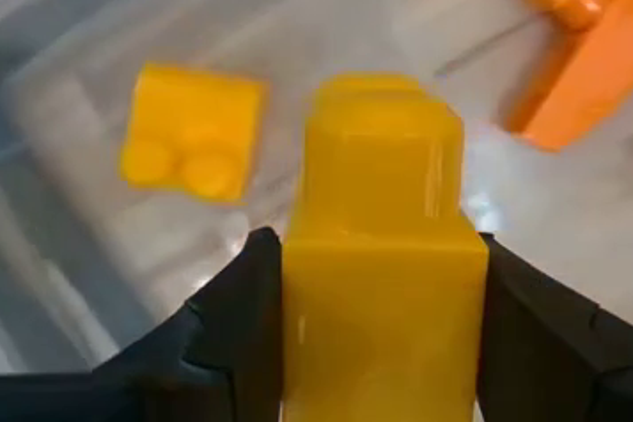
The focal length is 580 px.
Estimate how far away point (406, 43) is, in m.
0.33
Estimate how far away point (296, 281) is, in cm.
8.9
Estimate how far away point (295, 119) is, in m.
0.34
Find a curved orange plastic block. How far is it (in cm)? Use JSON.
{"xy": [596, 64], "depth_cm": 30.0}
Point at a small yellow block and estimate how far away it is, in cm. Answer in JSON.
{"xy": [199, 107], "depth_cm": 29.4}
